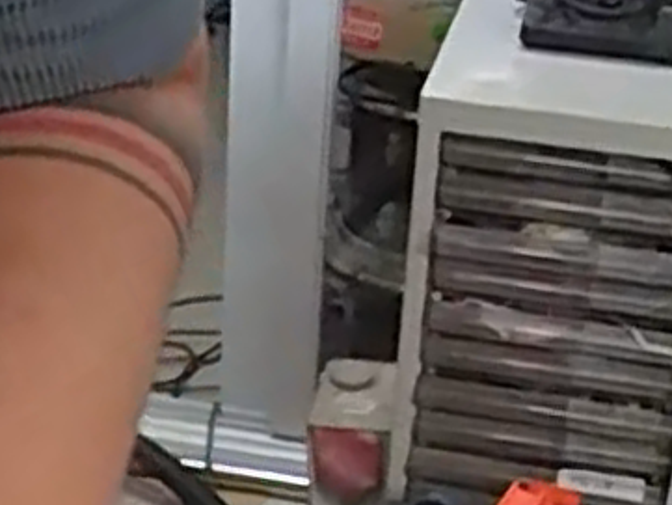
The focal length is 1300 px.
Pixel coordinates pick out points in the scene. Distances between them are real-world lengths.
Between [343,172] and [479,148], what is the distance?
774 mm

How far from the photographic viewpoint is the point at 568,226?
1149 mm

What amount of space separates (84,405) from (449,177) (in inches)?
34.14

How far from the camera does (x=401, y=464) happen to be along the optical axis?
1.24 metres

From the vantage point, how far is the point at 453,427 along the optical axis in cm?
121.8

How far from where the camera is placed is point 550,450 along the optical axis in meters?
1.23

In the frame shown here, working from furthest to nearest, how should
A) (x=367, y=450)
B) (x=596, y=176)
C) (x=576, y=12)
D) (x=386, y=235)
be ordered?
(x=386, y=235) → (x=367, y=450) → (x=576, y=12) → (x=596, y=176)

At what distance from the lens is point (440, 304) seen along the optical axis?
120.9 cm

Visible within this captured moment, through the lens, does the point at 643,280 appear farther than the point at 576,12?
No

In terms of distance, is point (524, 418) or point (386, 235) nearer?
point (524, 418)

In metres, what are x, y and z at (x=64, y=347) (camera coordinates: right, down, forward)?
(-0.063, 0.022, 0.307)

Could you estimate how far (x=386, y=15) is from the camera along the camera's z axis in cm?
187.2

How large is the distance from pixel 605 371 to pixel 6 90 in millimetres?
900

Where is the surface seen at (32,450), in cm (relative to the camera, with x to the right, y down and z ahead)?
(-6.4, 4.2, 27.7)

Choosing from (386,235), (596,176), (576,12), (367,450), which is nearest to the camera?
(596,176)

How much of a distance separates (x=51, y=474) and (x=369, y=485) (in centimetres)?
127.3

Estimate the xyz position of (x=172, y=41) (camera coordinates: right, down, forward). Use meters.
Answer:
(-0.049, -0.063, 0.396)

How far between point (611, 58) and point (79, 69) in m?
1.00

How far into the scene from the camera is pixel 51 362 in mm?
300

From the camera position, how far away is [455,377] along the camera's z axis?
121.8cm

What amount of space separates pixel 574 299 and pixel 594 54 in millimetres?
271

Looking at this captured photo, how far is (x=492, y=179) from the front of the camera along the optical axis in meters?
1.16

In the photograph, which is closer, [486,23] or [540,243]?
[540,243]
